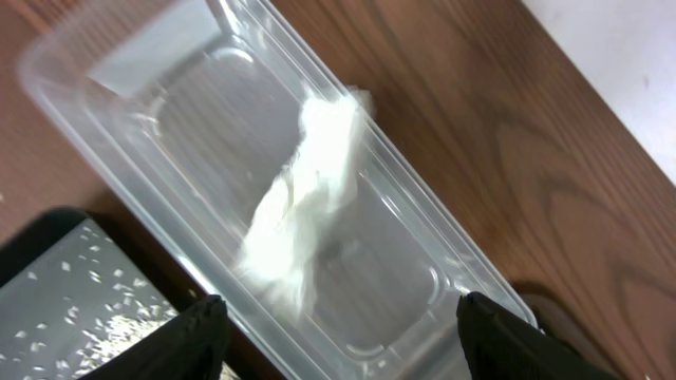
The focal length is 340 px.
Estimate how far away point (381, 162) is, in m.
0.305
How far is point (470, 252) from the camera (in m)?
0.311
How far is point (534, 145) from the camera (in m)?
0.323
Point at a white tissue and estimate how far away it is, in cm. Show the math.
Position in the image: (311, 193)
Edge pixels: (271, 183), (341, 210)
Apparent size = √((341 − 271)² + (210 − 183)²) = 75 px
Actual size ≈ 6.4 cm
Distance from the camera = focal length × actual size ÷ apparent size = 340 × 6.4 ÷ 75 = 29.0 cm
